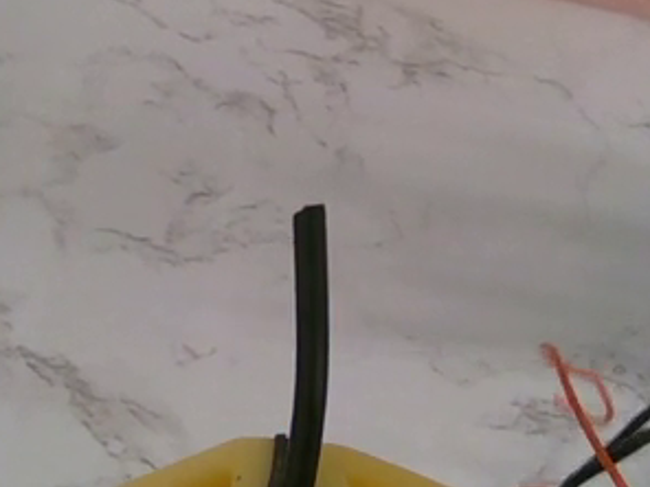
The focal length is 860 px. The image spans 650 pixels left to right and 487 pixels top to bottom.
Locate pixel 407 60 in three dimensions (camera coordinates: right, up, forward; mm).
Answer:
(34, 77, 362)

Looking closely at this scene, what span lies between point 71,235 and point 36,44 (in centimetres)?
8.1

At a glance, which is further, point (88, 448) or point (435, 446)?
point (435, 446)

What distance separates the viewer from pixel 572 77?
0.374m

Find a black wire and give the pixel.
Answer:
[308, 338]

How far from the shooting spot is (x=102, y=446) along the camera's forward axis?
30.3 cm

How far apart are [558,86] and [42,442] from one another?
0.254 meters

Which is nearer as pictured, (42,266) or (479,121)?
(42,266)

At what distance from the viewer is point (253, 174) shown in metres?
0.339

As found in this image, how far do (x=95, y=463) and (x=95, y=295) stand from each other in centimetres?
6.1

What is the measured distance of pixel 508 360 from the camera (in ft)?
1.106

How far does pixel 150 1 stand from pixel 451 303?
174mm

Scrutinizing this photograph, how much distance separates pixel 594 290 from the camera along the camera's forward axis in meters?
0.351

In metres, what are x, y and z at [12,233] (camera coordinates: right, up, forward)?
(-0.118, 0.004, 0.316)

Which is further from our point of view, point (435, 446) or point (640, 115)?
point (640, 115)

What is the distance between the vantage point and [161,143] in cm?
33.5

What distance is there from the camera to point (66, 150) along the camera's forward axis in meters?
0.328

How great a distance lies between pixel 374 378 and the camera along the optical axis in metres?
0.326
